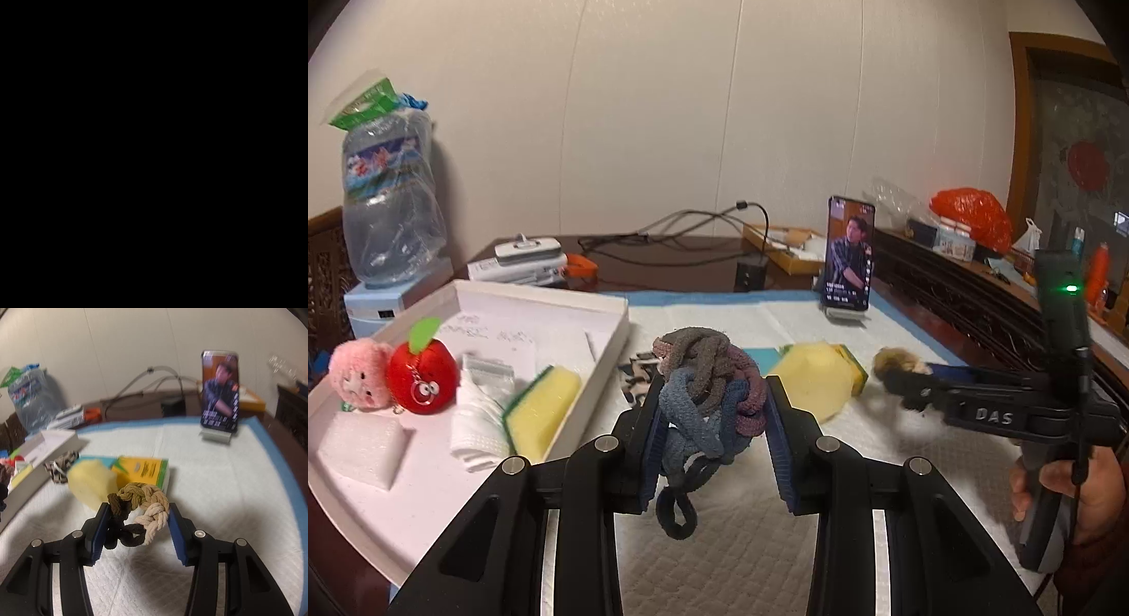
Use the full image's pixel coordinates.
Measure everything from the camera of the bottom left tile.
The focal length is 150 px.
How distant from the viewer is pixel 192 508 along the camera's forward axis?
0.155 metres

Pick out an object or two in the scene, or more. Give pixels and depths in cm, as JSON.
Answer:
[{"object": "leopard-print scrunchie", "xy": [59, 467], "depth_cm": 19.6}]

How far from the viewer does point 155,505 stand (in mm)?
108

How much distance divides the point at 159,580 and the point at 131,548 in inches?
1.77

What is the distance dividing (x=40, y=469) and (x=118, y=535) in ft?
0.738

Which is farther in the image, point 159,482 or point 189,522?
point 159,482

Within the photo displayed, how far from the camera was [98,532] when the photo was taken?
3.00 inches

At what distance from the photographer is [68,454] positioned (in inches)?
8.23

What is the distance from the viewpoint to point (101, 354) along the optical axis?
0.556m

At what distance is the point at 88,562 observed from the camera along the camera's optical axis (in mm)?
56

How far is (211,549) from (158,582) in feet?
0.244

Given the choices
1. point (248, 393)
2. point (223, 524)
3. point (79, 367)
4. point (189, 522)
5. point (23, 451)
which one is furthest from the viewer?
point (79, 367)

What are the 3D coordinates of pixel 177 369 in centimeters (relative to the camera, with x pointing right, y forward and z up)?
(12.1, 57.3, 42.7)

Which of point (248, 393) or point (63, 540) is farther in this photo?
point (248, 393)

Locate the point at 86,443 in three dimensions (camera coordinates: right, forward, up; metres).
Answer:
(-0.156, 0.316, 0.045)

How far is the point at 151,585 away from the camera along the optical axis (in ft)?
0.313

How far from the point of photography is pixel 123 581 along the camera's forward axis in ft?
0.326

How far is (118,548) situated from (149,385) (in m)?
0.698
